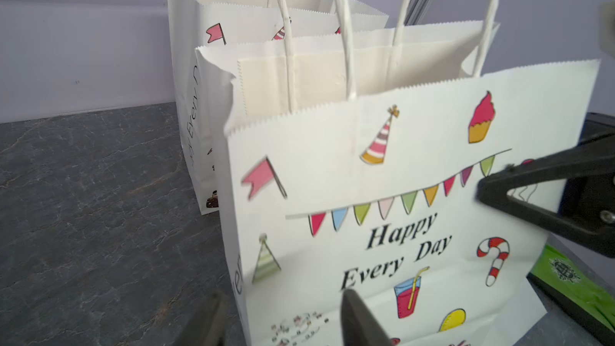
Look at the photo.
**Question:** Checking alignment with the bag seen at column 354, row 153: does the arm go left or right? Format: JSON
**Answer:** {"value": "right"}

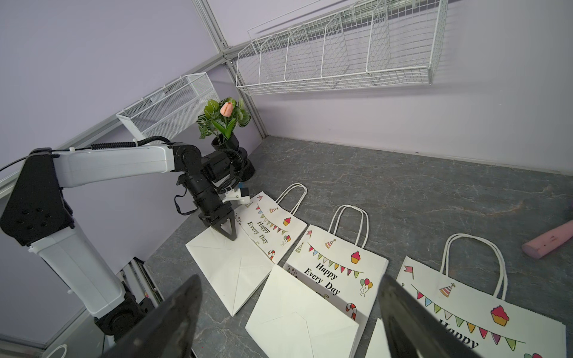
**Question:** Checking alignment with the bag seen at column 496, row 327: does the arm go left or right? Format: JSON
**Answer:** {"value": "right"}

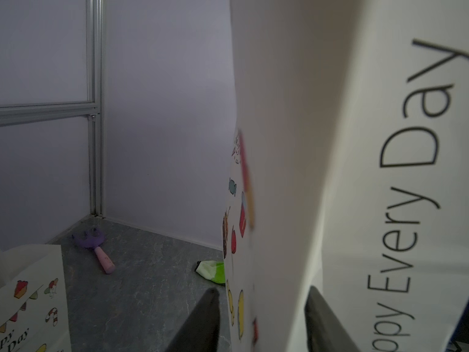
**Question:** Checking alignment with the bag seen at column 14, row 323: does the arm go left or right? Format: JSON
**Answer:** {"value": "left"}

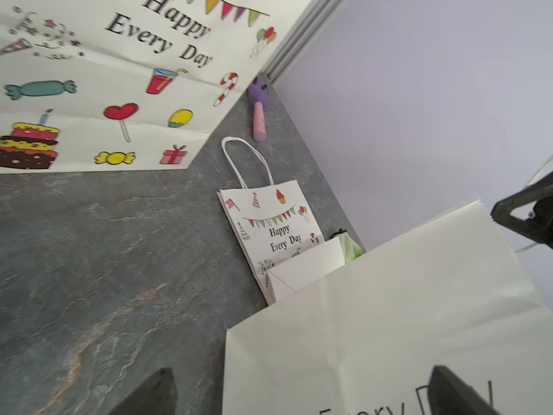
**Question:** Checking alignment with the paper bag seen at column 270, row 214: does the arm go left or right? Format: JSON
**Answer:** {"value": "left"}

